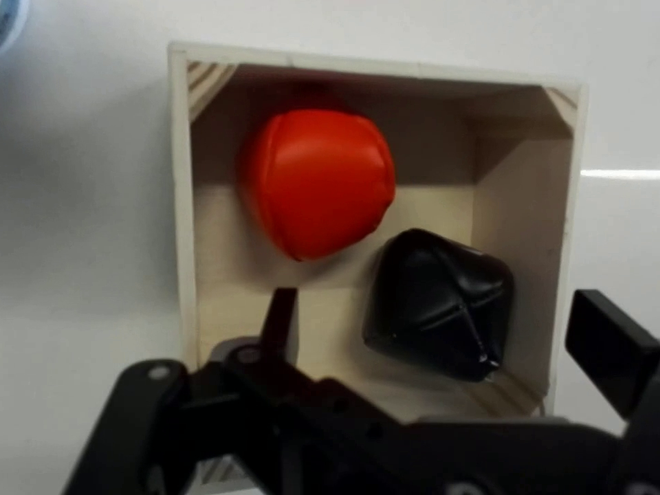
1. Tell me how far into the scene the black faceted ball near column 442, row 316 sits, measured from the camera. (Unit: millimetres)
181 mm
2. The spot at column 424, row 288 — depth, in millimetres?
184 mm
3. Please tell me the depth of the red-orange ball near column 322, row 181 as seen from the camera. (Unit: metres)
0.162 m
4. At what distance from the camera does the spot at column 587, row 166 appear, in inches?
9.5 in
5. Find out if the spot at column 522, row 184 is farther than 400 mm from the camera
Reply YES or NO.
NO
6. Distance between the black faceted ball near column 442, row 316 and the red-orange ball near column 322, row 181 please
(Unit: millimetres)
65 mm
